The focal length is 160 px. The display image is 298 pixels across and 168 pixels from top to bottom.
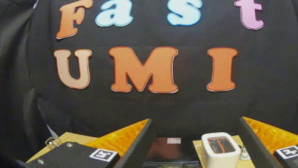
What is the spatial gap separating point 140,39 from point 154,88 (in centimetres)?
35.1

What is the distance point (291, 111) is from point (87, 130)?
150.3 centimetres

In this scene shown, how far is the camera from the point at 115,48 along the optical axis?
1.00 metres

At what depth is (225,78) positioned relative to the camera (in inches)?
36.29

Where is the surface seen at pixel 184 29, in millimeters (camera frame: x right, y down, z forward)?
(206, -378, 937)

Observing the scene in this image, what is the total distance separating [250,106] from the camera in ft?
3.01

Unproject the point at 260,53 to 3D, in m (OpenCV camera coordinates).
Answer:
(0.720, -0.223, 0.879)

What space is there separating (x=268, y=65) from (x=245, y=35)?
0.939 feet

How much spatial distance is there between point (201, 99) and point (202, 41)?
0.41m

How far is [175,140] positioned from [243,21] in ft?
3.08

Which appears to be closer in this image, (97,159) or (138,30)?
(97,159)

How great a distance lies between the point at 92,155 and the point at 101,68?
0.99 metres

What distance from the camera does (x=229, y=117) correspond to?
942 mm

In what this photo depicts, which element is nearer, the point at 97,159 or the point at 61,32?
the point at 97,159

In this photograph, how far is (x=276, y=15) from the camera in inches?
32.86

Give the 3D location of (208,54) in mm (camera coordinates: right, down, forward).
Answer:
(356, -201, 923)

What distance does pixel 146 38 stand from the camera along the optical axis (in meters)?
0.98

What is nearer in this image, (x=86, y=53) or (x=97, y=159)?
(x=97, y=159)

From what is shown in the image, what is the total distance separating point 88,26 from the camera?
1.03 metres

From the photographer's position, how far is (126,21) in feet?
3.27

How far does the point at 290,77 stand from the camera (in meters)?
0.86
